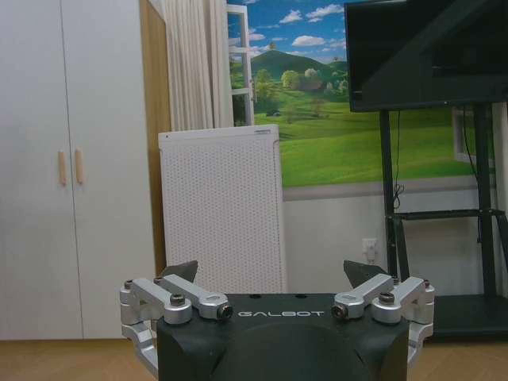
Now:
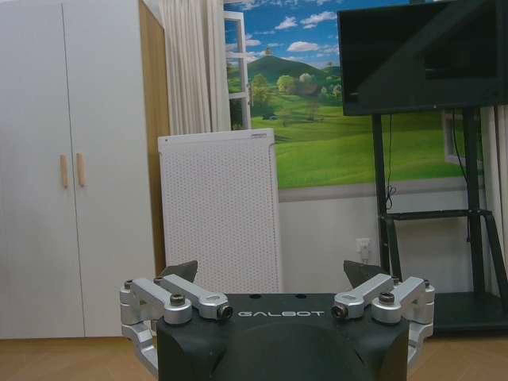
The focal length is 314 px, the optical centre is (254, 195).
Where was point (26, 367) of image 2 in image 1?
[23, 369]
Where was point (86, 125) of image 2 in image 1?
[85, 121]
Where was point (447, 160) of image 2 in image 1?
[457, 158]
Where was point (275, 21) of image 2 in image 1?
[280, 15]
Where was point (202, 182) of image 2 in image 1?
[203, 179]
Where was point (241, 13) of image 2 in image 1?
[245, 7]
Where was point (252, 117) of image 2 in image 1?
[255, 114]
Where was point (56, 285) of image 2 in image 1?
[54, 285]
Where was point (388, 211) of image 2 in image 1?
[395, 211]
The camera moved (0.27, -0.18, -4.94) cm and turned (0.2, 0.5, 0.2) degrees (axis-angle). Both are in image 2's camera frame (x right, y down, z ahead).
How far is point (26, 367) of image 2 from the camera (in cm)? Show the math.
In image 1: (23, 369)
Lens distortion: small
With the camera's turn undone = (23, 369) rotated by (-0.2, -0.5, -0.2) degrees = (19, 372)
Shift in x = 19 − 26 = -7 px, too small to triangulate
Estimated depth ≈ 145.8 cm
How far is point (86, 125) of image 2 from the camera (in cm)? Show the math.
In image 1: (85, 121)
Lens distortion: small
With the camera's turn undone = (85, 121) rotated by (-0.2, -0.5, -0.2) degrees = (81, 122)
Shift in x = 81 − 86 = -5 px, too small to triangulate
Estimated depth ≈ 153.1 cm
